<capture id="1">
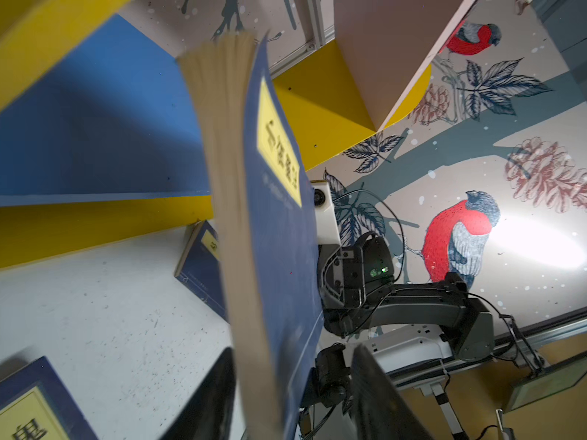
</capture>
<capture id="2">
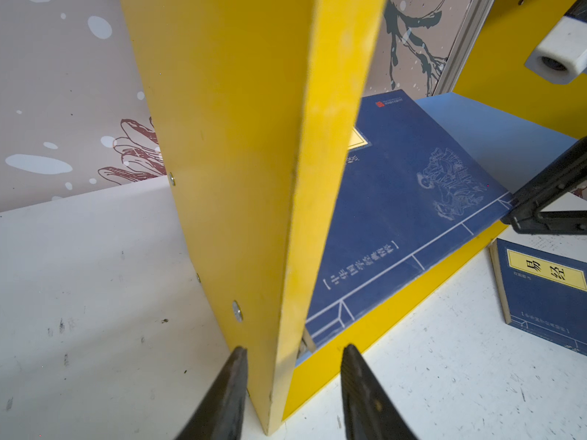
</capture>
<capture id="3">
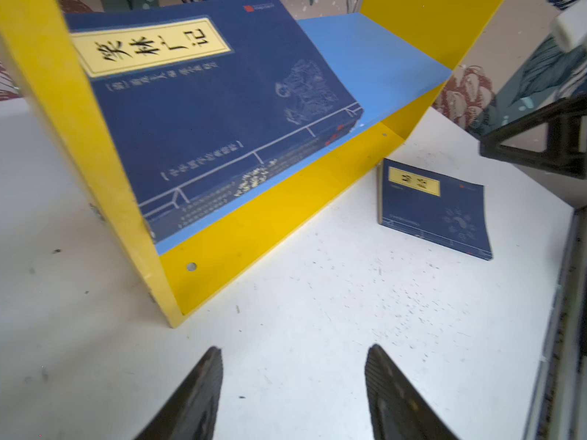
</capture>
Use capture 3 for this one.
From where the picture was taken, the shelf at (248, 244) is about 0.296 metres away.
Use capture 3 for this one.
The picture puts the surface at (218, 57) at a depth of 0.171 metres.
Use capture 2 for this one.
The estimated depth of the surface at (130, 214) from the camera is 0.368 metres.
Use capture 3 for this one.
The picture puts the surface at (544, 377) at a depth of 0.308 metres.
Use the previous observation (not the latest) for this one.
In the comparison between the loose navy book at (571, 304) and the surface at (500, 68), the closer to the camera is the loose navy book at (571, 304).
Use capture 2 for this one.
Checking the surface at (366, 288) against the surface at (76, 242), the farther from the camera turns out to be the surface at (76, 242).
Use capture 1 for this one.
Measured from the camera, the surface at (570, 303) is 0.700 metres away.
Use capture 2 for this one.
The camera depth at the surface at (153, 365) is 0.237 metres.
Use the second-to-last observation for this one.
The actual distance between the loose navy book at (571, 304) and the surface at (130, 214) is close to 0.603 metres.
